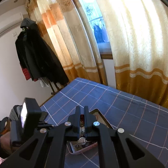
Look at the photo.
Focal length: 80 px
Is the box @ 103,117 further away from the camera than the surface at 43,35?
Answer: No.
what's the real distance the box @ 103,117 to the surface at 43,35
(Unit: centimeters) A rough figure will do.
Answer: 155 centimeters.
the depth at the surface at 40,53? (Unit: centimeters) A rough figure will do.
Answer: 87 centimeters.
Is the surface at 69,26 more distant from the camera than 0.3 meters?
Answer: Yes.
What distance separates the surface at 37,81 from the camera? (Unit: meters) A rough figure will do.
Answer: 1.35 meters.
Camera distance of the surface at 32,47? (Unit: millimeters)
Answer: 798 millimeters.
